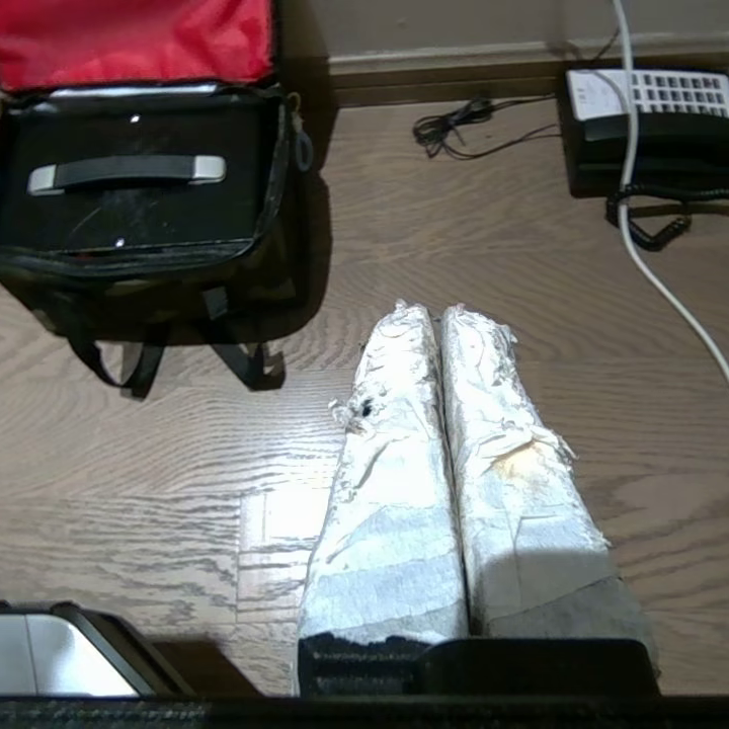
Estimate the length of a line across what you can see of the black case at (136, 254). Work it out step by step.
Actual size: about 33.7 cm
Endpoints: (136, 78), (136, 396)
Apparent size = 396 - 78 = 318 px
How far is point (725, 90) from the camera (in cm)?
78.5
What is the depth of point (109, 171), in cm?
63.6
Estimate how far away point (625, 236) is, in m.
0.758
